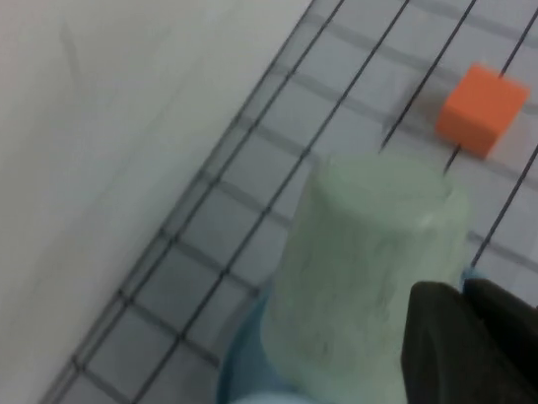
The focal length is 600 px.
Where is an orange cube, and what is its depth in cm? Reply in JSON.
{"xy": [484, 103], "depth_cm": 36.6}
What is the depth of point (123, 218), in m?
0.362
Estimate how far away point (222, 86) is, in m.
0.384
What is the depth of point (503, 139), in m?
0.385
